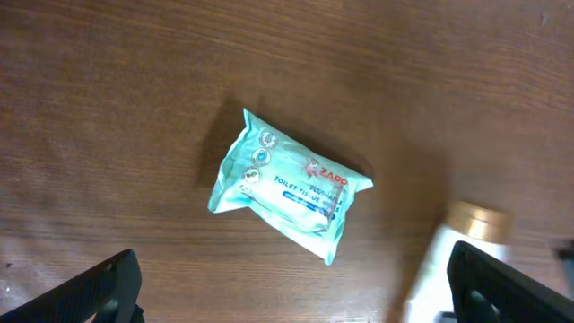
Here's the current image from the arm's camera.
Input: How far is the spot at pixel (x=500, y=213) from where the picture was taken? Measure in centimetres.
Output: About 30.2cm from the camera.
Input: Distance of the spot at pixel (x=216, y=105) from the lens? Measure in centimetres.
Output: 23.5cm from the camera.
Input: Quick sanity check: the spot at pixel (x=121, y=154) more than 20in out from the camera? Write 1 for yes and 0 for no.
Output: 0
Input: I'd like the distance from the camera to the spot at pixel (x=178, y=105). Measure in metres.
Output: Depth: 0.230m.
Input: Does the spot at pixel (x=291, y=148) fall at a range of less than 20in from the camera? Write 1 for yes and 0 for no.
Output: 1
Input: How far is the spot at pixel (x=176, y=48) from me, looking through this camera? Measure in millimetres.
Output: 225mm.
